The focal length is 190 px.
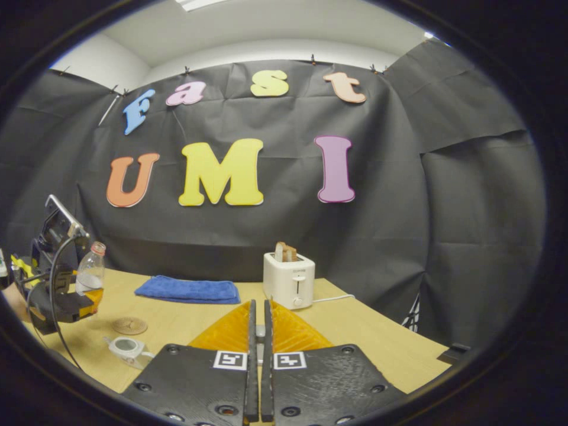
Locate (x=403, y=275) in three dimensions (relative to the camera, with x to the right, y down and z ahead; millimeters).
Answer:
(538, 288, 705)

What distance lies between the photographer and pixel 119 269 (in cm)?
71.6

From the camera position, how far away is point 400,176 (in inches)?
28.73

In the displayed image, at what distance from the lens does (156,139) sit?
2.480 ft

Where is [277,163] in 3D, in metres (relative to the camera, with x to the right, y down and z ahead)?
(-0.020, -0.226, 0.763)

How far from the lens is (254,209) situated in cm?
75.0

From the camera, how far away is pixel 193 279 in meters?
0.744

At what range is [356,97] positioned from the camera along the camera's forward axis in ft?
2.549

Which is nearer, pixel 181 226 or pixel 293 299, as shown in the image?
pixel 293 299

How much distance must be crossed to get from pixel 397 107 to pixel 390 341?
3.569ft

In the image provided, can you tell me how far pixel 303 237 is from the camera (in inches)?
29.66

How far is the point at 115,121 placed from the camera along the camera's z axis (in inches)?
29.08

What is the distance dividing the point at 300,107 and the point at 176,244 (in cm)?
88.8

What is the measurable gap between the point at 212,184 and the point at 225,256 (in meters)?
0.336

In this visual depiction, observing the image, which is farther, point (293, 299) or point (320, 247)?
point (320, 247)

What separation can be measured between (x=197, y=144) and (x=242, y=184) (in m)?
0.312

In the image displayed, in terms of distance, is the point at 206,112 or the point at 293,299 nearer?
the point at 293,299

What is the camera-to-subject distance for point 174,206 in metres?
0.740

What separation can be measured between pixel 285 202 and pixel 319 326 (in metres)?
0.506

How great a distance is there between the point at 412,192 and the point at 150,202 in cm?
115.7

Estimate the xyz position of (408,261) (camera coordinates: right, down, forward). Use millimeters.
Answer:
(559, 221, 712)
